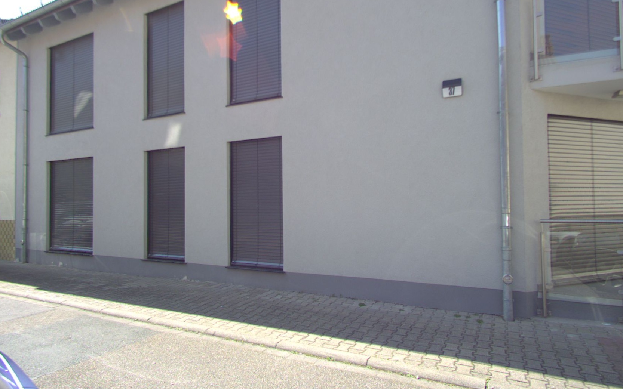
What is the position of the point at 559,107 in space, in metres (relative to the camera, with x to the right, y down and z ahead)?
(3.21, -1.11, 4.87)

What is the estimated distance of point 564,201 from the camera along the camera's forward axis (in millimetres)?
4924

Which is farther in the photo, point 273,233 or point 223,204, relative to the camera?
point 223,204

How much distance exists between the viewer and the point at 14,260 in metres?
9.99

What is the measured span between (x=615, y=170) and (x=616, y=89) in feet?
3.82

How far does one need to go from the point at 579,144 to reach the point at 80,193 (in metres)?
10.0

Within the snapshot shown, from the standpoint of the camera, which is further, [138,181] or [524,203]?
[138,181]

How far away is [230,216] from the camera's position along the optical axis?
268 inches

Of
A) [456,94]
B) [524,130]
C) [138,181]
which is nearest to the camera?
[524,130]

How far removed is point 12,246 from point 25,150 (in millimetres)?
2612

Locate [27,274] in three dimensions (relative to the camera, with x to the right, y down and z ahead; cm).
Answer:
(-621, 170, 812)

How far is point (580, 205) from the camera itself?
5.15 meters

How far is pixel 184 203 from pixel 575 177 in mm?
6324

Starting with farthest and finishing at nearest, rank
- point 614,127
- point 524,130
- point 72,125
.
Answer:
point 72,125
point 614,127
point 524,130

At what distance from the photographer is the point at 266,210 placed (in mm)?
6470

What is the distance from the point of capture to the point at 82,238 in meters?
8.86

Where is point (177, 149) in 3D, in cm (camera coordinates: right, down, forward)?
(-271, -88, 745)

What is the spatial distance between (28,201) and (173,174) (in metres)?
5.18

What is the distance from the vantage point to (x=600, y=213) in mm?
5267

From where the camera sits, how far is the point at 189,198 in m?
7.14

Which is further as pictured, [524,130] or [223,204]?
[223,204]

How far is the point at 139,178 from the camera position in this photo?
7.81 m

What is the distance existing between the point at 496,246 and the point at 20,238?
11373 mm
